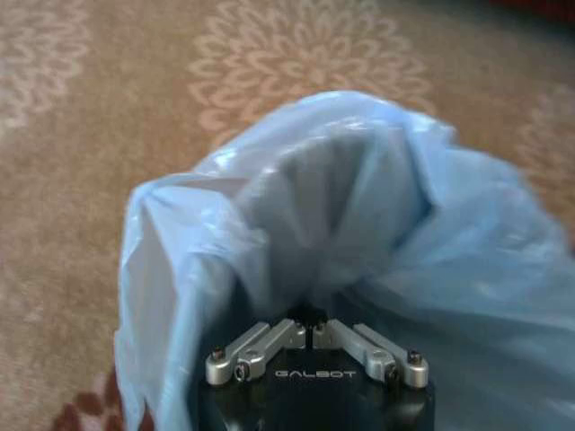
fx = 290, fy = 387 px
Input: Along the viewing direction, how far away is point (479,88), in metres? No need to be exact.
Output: 0.58 m
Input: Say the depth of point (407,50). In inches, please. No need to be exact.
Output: 23 in
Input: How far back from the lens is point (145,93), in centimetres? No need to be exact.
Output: 47 cm
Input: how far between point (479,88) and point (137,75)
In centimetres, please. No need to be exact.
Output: 64 cm
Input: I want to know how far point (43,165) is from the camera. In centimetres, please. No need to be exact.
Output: 41 cm
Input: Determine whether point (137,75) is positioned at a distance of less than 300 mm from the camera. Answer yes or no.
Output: no
